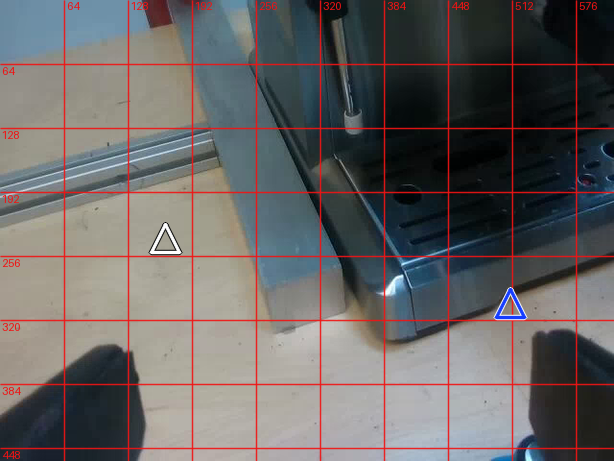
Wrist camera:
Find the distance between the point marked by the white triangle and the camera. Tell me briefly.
I'd estimate 463 mm.
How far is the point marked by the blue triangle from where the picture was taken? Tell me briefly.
Depth: 392 mm.
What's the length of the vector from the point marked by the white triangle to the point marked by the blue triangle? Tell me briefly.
About 264 mm, straight-line.
